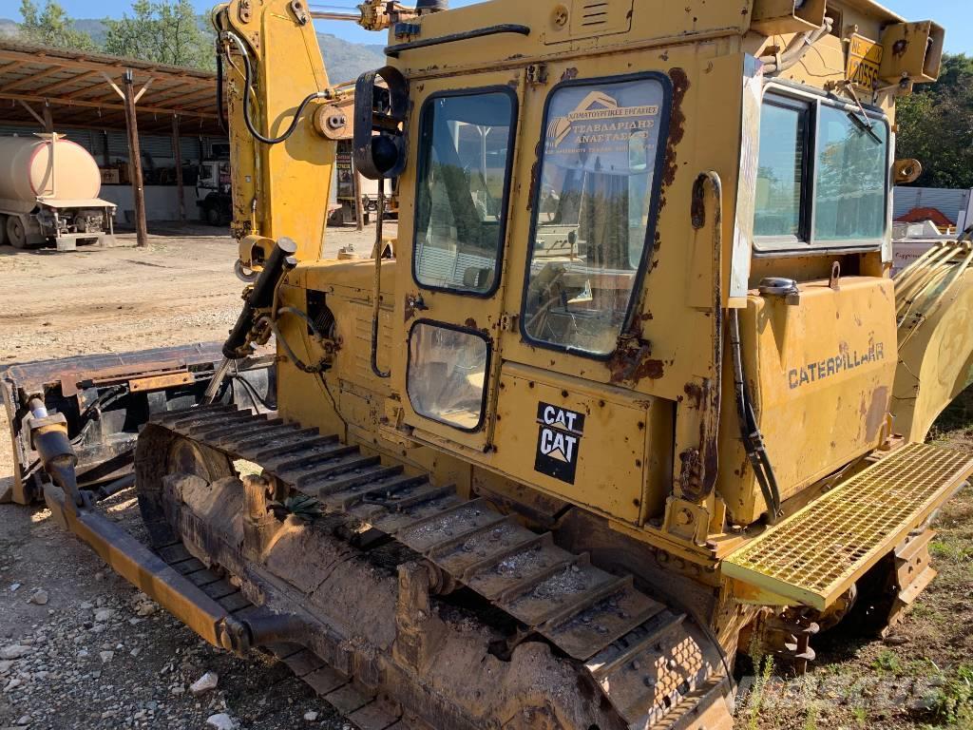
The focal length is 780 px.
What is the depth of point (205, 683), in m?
3.94
